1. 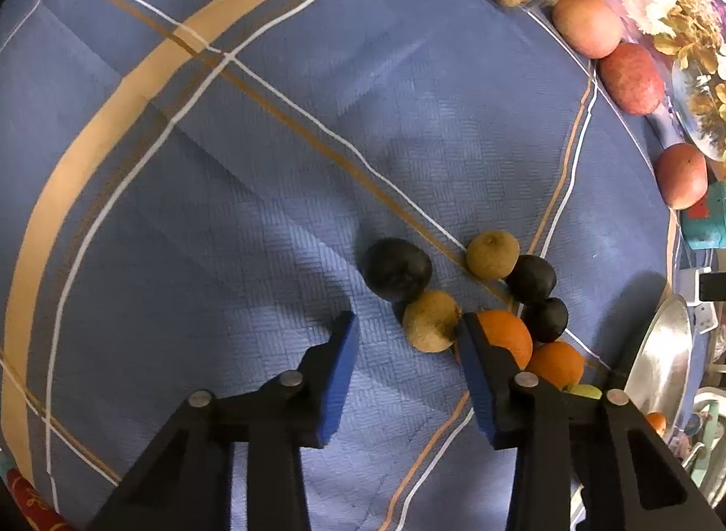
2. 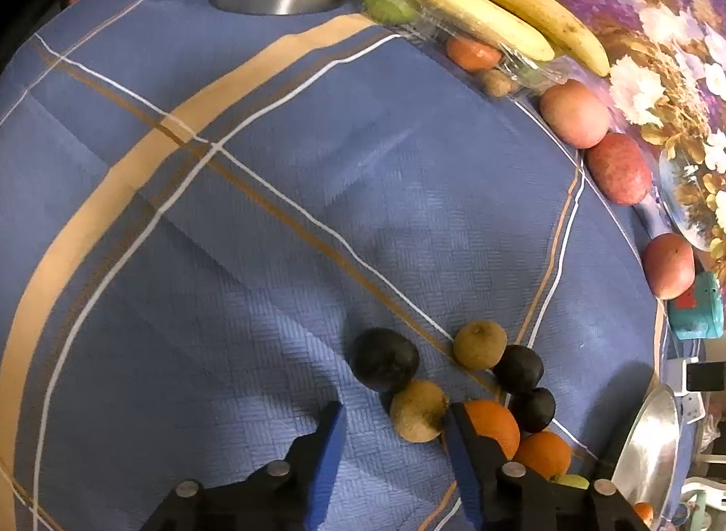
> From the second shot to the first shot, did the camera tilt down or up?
Down
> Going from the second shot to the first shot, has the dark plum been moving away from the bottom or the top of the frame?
The bottom
